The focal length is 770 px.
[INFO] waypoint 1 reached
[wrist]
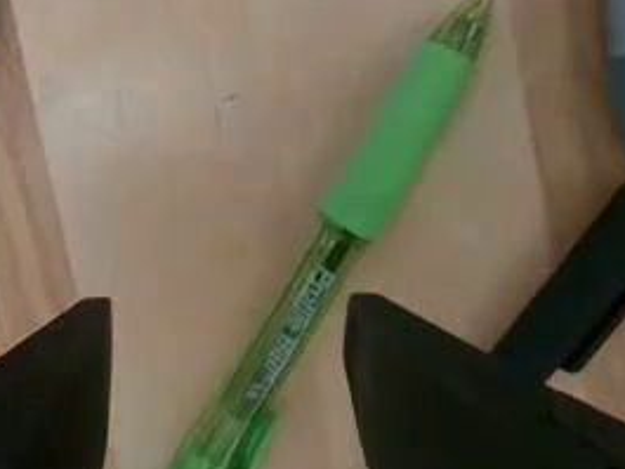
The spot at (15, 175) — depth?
14.4 cm
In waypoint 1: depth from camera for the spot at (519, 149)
14.2 cm
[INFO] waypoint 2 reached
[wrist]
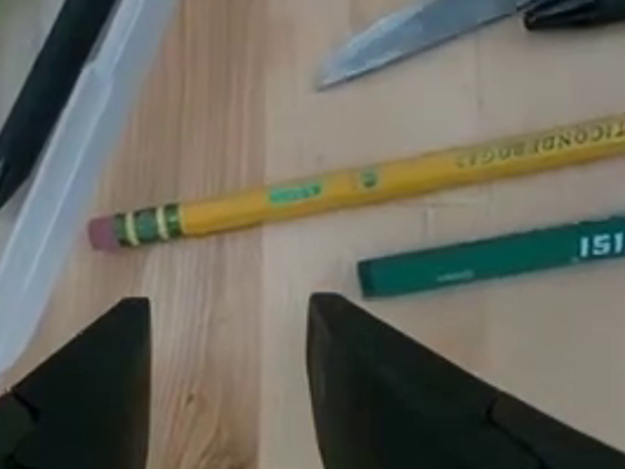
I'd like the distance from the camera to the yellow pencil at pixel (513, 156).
16.0 cm
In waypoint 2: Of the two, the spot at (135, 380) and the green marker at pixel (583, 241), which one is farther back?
the green marker at pixel (583, 241)
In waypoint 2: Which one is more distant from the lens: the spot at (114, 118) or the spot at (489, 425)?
the spot at (114, 118)
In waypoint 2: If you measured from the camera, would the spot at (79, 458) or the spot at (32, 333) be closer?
the spot at (79, 458)
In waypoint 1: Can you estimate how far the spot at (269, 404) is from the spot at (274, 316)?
1.7 cm
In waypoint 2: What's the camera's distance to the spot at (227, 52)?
16.9 cm
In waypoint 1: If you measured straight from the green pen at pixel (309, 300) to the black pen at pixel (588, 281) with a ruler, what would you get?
4.7 cm
